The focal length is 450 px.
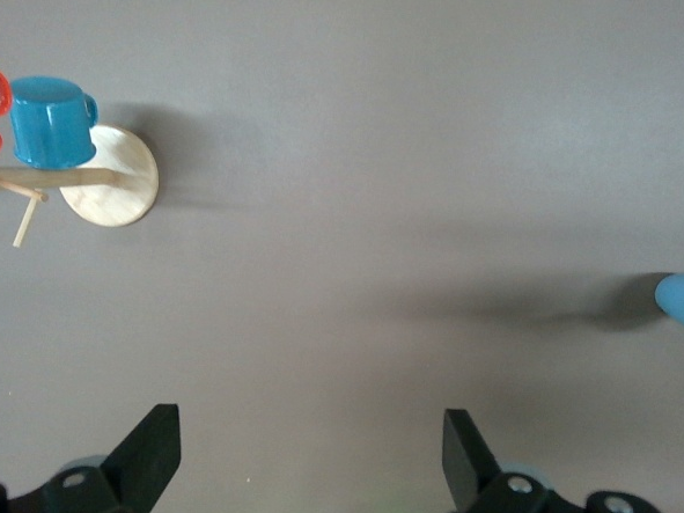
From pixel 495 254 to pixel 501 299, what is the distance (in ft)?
0.210

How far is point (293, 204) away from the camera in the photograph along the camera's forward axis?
0.595 meters

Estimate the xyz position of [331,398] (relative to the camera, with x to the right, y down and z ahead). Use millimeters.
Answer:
(-15, 206, 646)

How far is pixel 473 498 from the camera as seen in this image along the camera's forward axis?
121 millimetres

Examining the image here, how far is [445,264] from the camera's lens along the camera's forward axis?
60.7 centimetres

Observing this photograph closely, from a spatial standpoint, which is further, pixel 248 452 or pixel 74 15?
pixel 248 452

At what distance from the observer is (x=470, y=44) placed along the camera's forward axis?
0.554 metres

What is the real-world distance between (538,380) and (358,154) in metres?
0.407

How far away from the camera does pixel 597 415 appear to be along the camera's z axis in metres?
0.644

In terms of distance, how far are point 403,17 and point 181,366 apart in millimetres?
552

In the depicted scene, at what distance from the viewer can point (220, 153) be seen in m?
0.584

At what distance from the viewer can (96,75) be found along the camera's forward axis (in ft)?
1.866

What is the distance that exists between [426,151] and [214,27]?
0.306m

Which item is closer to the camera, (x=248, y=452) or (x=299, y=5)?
(x=299, y=5)

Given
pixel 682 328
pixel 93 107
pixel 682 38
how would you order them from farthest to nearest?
pixel 682 328
pixel 682 38
pixel 93 107

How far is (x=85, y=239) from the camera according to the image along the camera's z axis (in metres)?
0.609

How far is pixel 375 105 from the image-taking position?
0.570 m

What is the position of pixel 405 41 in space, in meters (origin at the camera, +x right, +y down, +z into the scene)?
(0.078, -0.265, 0.555)

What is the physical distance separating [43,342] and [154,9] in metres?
0.480

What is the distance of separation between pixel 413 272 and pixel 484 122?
0.700 feet

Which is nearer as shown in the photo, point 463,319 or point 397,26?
point 397,26

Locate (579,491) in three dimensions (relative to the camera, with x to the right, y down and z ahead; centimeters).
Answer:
(35.9, 35.5, 66.7)

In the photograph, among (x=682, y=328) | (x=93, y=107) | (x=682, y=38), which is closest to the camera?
(x=93, y=107)
